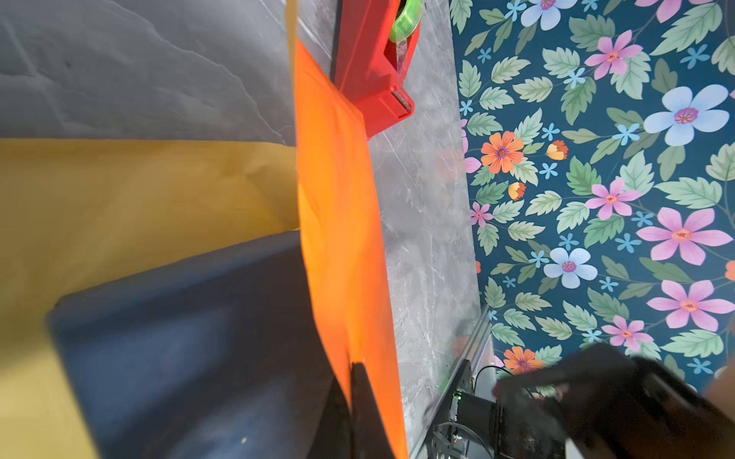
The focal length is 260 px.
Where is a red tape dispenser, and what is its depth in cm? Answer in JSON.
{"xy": [379, 24], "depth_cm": 22.9}
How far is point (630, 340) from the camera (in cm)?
53.2
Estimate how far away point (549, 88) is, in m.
0.531
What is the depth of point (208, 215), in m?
0.163
